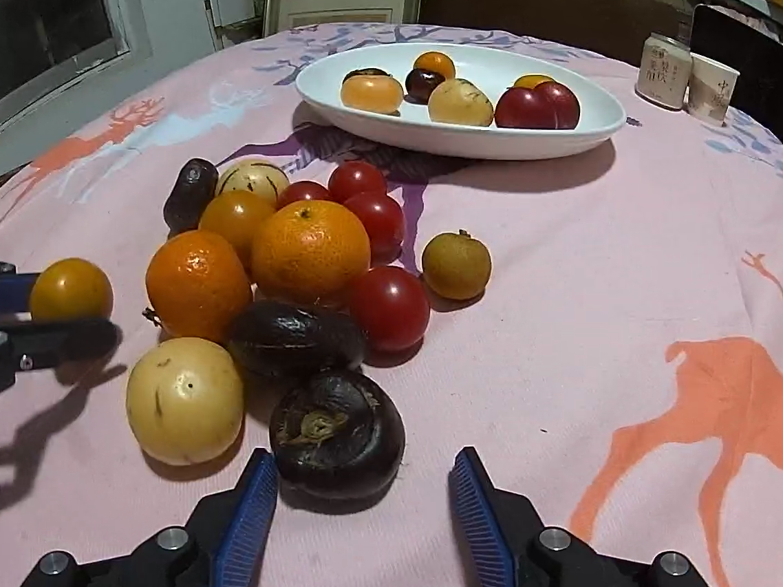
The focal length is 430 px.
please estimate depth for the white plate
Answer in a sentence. It's about 341 millimeters away.
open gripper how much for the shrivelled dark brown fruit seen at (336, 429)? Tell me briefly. About 39 millimeters across.
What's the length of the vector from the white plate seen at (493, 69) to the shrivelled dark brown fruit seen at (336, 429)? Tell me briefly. Estimated: 399 millimeters.
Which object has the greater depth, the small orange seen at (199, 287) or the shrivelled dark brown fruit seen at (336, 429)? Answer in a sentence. The farther one is the small orange.
